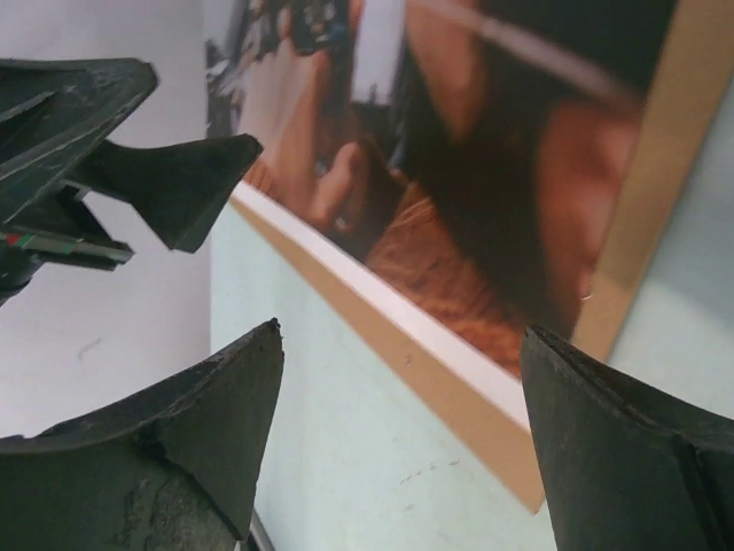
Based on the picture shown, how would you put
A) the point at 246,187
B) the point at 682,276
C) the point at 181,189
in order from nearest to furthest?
the point at 682,276 < the point at 181,189 < the point at 246,187

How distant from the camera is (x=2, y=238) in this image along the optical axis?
0.203 metres

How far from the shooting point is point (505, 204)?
0.181 metres

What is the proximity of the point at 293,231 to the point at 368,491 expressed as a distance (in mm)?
177

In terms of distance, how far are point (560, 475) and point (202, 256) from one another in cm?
55.2

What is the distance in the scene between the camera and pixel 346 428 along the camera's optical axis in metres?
0.327

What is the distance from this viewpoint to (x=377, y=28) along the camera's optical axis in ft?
0.753

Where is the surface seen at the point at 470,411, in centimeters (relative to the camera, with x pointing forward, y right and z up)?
(21.4, 4.6, -6.0)

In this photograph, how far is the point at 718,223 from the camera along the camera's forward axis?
124 mm

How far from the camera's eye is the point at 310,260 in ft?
1.062

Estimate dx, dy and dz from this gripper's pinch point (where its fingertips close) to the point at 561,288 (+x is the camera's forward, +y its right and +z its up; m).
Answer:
(0.016, 0.056, 0.012)

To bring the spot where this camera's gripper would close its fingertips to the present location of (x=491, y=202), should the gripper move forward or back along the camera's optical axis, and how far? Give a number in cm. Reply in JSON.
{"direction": "forward", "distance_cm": 3.7}

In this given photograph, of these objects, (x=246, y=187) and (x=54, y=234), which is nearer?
(x=54, y=234)

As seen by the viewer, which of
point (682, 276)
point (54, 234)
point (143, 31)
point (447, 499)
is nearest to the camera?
point (682, 276)

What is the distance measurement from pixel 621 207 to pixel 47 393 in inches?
25.51

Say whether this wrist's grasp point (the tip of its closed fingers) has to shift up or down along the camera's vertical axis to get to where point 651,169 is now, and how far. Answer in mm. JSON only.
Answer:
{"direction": "up", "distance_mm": 47}

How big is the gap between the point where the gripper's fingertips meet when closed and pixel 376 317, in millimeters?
119

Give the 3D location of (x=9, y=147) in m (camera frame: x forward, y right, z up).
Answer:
(0.195, -0.134, 0.048)

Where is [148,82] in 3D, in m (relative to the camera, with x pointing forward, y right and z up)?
(0.192, -0.082, 0.073)

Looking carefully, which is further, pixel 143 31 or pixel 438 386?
pixel 143 31

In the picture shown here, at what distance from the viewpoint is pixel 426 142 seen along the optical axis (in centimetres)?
21.3

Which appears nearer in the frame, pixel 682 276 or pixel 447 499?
pixel 682 276

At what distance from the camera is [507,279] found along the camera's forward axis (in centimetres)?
18.5

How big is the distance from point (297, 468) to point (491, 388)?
26.4 cm

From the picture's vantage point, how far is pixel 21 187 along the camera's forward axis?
188mm

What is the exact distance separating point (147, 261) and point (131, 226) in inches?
1.81

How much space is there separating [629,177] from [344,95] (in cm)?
16.5
